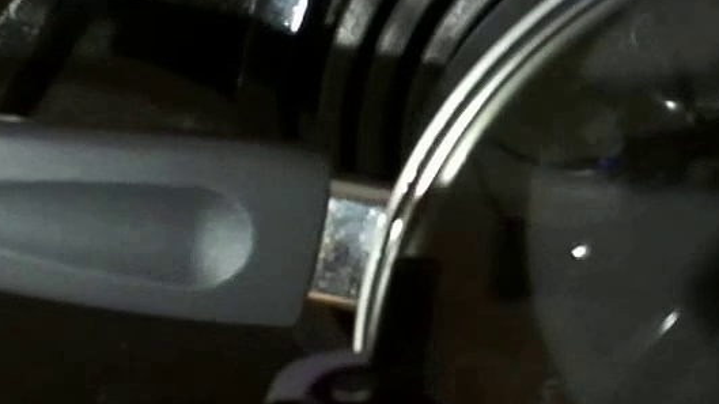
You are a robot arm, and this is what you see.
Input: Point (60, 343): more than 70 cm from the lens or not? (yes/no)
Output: no
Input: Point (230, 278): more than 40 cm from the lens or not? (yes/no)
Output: no
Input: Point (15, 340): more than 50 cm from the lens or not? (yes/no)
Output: no
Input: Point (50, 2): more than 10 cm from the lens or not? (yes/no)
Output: yes
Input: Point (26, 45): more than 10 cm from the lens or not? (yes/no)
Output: yes
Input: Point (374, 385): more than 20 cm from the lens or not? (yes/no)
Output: no
